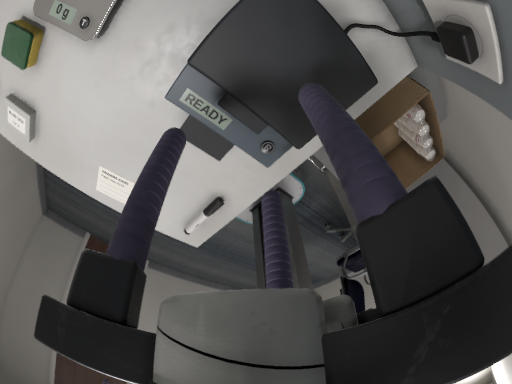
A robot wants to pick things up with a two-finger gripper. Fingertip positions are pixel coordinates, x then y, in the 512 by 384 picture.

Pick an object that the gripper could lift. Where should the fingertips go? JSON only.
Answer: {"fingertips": [[194, 210], [208, 218]]}

